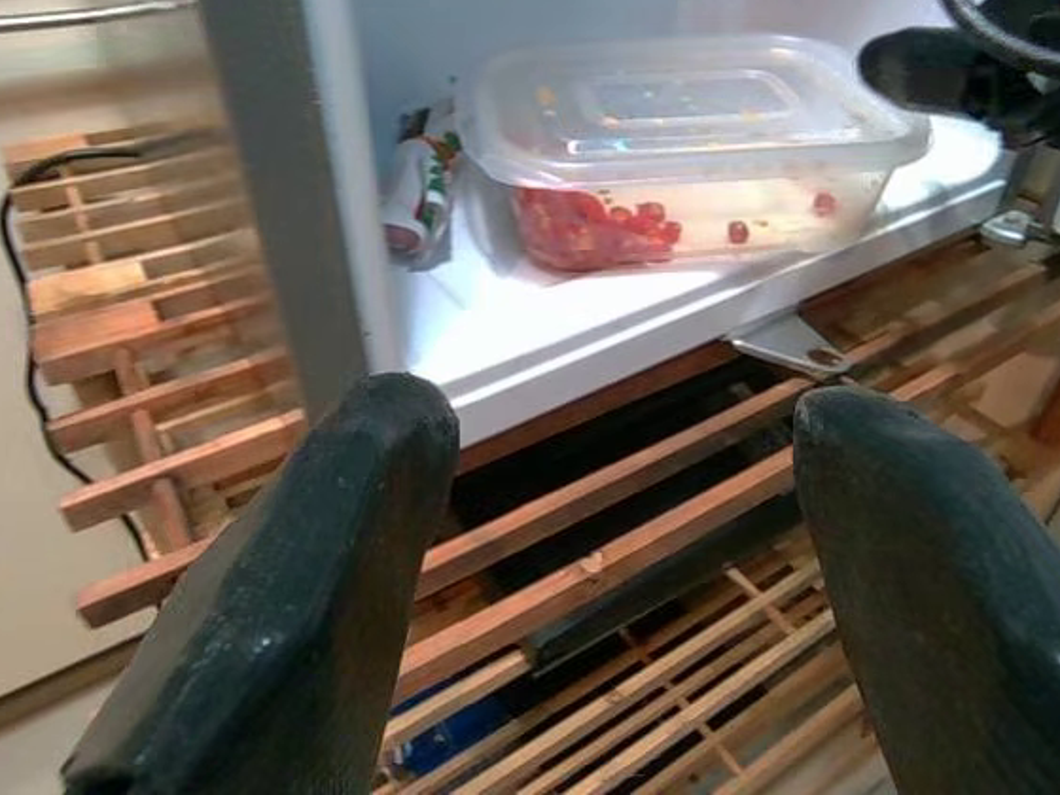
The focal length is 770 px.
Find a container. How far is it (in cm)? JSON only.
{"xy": [640, 152], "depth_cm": 30.2}
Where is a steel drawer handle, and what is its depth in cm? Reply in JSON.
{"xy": [10, 19], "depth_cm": 48.5}
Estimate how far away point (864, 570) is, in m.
0.083
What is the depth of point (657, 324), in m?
0.310
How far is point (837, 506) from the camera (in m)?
0.090
